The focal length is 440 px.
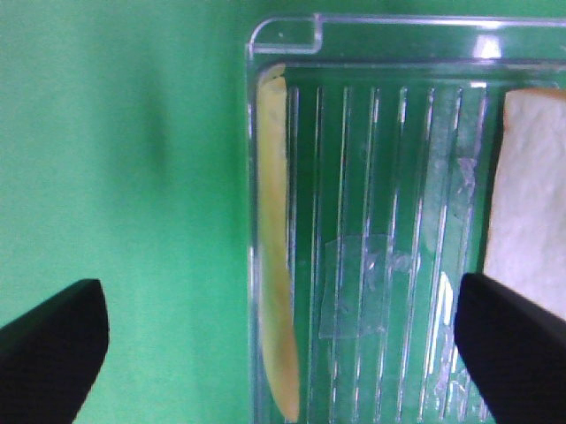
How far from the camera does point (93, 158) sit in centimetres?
17.6

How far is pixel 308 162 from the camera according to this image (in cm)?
18.1

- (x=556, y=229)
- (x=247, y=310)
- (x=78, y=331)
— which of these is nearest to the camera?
(x=78, y=331)

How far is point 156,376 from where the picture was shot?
0.204m

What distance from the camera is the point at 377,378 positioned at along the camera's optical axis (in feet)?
0.692

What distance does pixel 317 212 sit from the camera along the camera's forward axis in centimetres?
18.7

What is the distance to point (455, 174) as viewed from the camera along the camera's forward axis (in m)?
0.186

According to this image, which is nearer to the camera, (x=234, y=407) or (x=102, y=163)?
(x=102, y=163)

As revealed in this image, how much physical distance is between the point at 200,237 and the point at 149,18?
8.8 centimetres

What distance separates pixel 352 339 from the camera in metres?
0.204

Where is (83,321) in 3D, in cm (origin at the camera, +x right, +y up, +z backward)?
(-4.8, -3.1, -10.6)

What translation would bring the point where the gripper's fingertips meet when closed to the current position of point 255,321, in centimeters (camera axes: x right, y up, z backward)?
(-1.2, -2.7, -7.8)

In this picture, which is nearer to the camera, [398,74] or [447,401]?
[398,74]

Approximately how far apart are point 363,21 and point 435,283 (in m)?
0.125

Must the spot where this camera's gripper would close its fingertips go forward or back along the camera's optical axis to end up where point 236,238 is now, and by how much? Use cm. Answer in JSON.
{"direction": "forward", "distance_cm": 6.8}

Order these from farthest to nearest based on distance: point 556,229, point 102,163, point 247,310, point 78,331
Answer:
point 247,310
point 102,163
point 556,229
point 78,331

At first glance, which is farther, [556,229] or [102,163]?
[102,163]

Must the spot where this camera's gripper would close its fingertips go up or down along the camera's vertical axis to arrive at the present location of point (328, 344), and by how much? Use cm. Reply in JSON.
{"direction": "down", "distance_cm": 3.9}

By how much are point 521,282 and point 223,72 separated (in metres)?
0.142

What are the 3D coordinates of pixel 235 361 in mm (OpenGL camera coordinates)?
(-21, -79, -205)

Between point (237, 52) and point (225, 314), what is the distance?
113 millimetres

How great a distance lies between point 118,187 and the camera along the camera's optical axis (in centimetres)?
17.9

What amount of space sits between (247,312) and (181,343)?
0.033m

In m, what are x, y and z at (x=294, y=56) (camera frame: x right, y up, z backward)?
(0.004, 0.040, -0.129)

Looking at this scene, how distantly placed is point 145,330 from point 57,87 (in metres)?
0.109

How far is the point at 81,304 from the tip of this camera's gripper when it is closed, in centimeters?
5.0

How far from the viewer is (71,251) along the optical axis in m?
0.185
